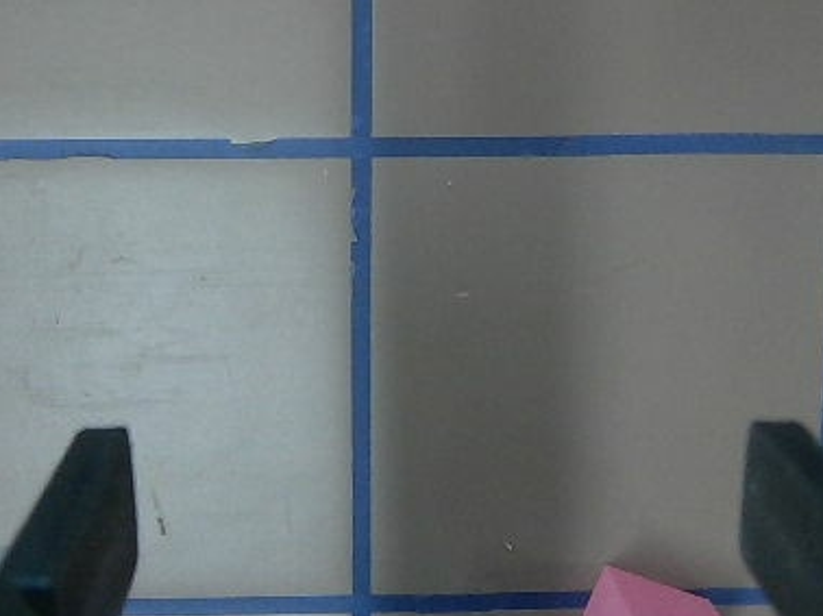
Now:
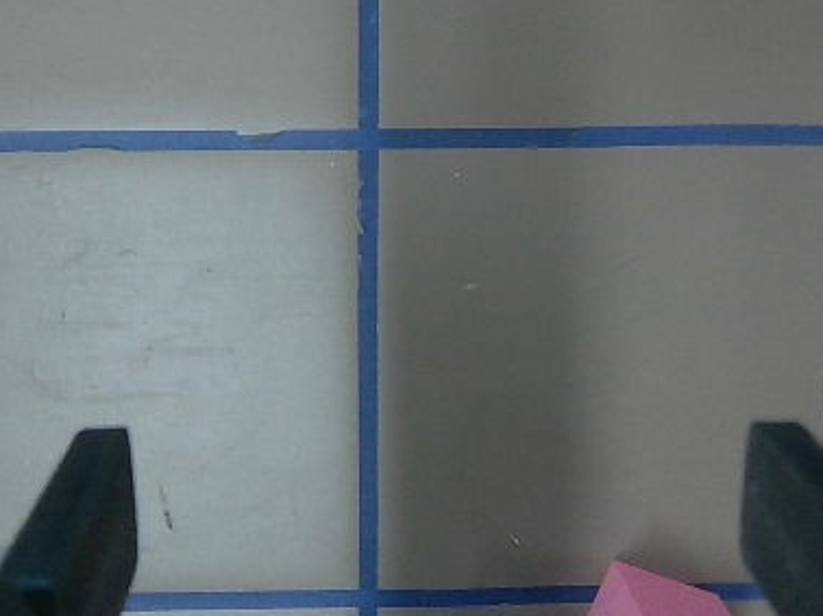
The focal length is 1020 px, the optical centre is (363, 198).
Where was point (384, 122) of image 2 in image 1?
[377, 131]
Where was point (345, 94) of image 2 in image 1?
[338, 103]
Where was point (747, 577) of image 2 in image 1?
[744, 580]
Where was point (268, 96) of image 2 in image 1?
[262, 105]
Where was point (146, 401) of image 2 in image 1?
[140, 408]
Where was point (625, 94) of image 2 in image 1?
[618, 103]
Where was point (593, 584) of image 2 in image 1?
[585, 589]
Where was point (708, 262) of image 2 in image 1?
[700, 269]
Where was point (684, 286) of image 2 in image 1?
[676, 293]
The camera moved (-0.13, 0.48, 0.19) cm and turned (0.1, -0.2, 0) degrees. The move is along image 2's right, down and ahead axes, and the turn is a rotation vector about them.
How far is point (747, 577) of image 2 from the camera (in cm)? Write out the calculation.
Match in image 1: (744, 580)
Lens distortion: small
Corrected for the turn = (744, 580) rotated by (-0.1, 0.2, 0) degrees = (748, 583)
Parallax in y = 583 - 577 = 6 px, too small to triangulate
Depth by eye ~ 52.7 cm
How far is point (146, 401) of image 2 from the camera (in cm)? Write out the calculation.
Match in image 1: (140, 408)
Lens distortion: small
Corrected for the turn = (140, 408) rotated by (-0.1, 0.2, 0) degrees = (144, 410)
Parallax in y = 410 - 401 = 9 px, too small to triangulate
Depth by eye ~ 50.8 cm
